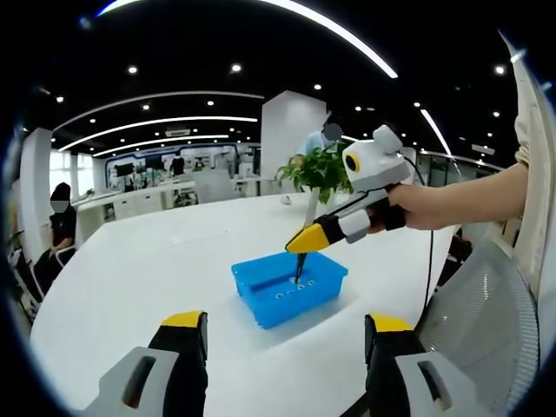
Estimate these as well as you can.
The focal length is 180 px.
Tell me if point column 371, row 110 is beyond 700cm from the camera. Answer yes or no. No.
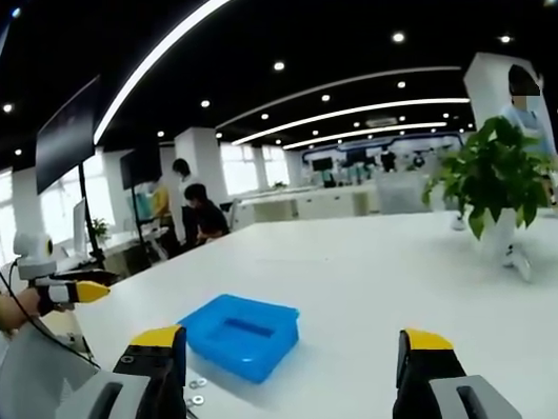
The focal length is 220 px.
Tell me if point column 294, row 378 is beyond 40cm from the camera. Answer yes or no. No.
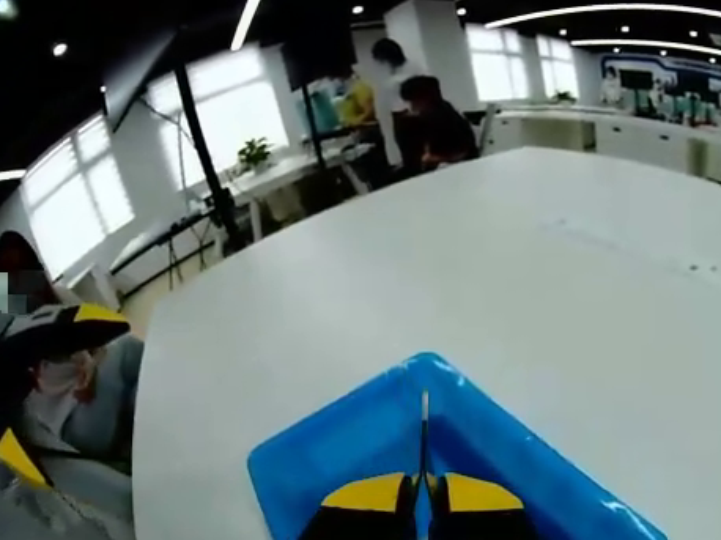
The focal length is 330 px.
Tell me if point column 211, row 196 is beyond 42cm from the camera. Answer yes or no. Yes.
